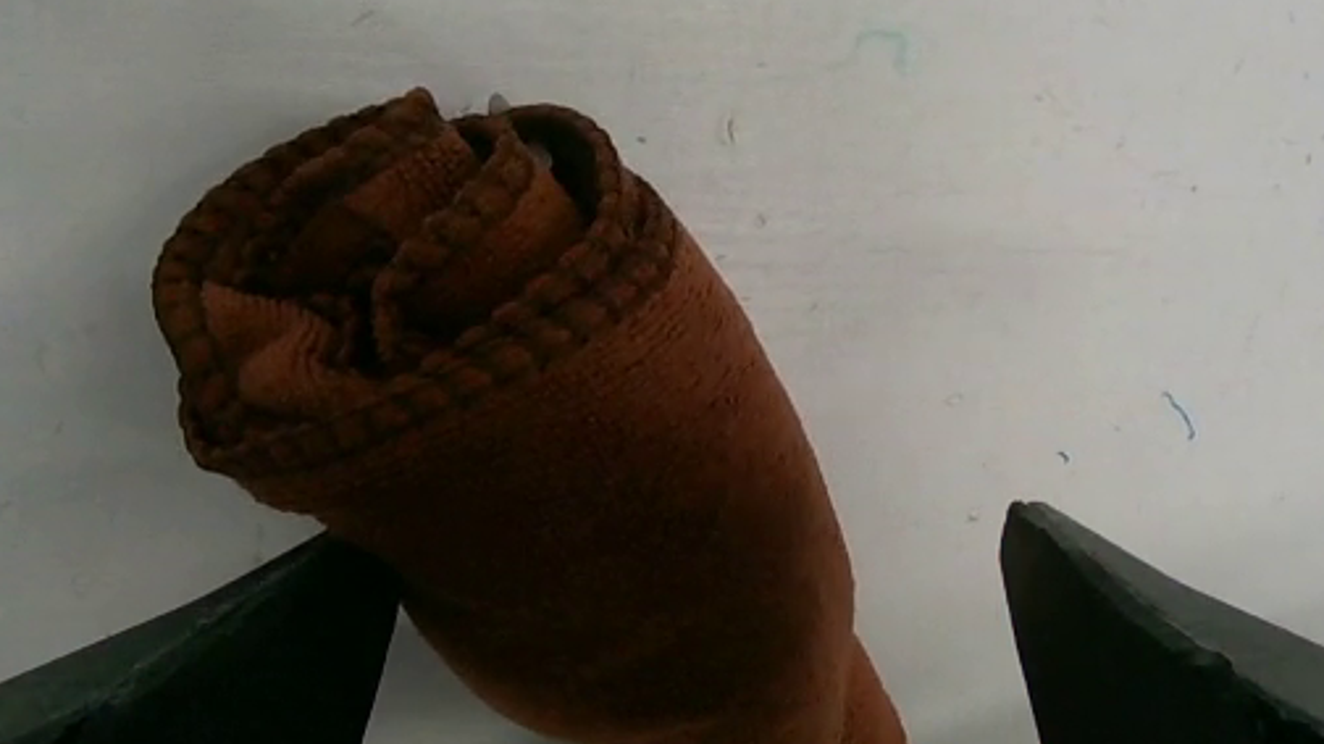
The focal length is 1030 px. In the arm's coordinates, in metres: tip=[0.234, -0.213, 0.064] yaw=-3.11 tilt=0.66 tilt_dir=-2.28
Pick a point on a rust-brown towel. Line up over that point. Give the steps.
Rust-brown towel: pixel (455, 340)
Going straight down, the gripper lands at: (703, 519)
Error right in the picture ≈ -0.034 m
Error up in the picture ≈ 0.036 m
Picture right, in the arm's axes = (cos(yaw), sin(yaw)) = (cos(-3.11), sin(-3.11)) = (-1.000, -0.032)
Picture up, in the arm's axes = (-sin(yaw), cos(yaw)) = (0.032, -1.000)
Move = error right × picture right + error up × picture up = -0.034 × (-1.000, -0.032) + 0.036 × (0.032, -1.000) = (0.035, -0.035) m
New position = tip + move = (0.234, -0.213) + (0.035, -0.035) = (0.269, -0.248) m
Length of the move = √(0.035² + (-0.035)²) = 0.049 m
Lined up to begin with (within 0.02 m)? 0.049 ≥ 0.02, so no
